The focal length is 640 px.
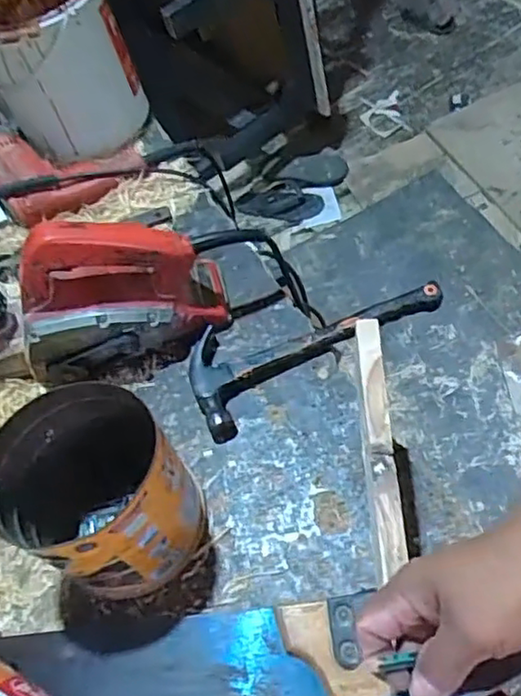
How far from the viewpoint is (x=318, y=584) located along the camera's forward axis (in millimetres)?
528

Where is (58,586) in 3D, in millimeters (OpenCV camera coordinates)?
(-173, 205, 570)

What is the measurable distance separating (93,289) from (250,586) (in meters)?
0.324

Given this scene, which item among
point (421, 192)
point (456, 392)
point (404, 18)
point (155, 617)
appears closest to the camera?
point (155, 617)

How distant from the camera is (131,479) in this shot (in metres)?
0.598

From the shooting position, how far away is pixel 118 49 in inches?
34.57

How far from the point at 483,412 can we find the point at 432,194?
0.690 meters

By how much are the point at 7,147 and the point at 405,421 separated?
3.068ft

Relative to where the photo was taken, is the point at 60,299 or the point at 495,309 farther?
the point at 495,309

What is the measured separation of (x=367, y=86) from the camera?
210.4 centimetres

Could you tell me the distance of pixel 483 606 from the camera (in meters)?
0.317

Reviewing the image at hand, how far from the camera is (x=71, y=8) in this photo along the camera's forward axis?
76.8 cm

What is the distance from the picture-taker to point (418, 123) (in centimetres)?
192.4

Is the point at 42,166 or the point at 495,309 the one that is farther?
the point at 495,309

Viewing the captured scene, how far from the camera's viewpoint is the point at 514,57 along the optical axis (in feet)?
6.383

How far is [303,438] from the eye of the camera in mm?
606

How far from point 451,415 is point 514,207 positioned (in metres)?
0.624

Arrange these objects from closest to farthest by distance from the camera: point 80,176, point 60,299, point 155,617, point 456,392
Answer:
point 155,617 < point 60,299 < point 80,176 < point 456,392

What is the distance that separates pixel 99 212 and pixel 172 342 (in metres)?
0.236

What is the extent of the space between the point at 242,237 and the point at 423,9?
1934 mm

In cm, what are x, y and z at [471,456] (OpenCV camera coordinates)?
(43.4, 22.2, 129.5)

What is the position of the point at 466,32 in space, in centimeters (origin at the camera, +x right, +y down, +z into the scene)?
(69.3, -106.1, 208.8)
